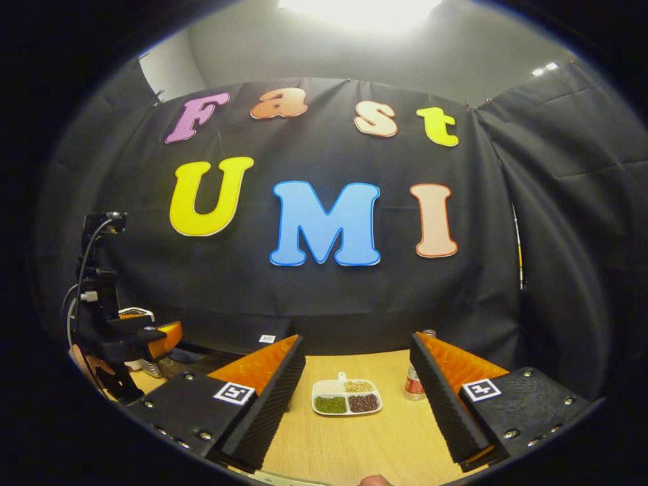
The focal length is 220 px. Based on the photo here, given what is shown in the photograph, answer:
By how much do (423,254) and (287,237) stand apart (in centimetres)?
44.8

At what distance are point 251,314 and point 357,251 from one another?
400 millimetres

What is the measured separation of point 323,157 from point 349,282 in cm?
47.7

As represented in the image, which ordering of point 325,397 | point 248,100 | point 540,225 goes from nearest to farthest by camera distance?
1. point 325,397
2. point 540,225
3. point 248,100

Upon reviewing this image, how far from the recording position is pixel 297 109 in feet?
2.377

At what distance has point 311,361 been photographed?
23.68 inches

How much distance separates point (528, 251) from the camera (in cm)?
60.8

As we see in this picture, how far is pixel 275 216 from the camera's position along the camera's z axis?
65.5cm

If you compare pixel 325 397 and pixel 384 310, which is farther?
pixel 384 310

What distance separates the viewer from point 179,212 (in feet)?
2.071

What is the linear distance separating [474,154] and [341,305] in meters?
0.957

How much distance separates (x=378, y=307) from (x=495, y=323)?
1.819 feet

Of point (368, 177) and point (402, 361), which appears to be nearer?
point (402, 361)

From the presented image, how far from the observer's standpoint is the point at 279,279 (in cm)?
63.5

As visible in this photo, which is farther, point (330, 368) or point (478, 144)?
point (478, 144)

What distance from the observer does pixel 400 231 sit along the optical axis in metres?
0.678

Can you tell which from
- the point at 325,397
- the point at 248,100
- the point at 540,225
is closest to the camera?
the point at 325,397

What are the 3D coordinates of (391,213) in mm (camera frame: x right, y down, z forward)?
(221, -111, 683)

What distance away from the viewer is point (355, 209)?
0.669 meters

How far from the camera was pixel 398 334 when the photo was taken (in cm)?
64.3

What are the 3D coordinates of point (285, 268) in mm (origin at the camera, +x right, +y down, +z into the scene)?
(-117, 85, 640)

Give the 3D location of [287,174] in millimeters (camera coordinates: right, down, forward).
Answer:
(-125, -253, 674)

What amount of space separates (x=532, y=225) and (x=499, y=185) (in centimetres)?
25.4
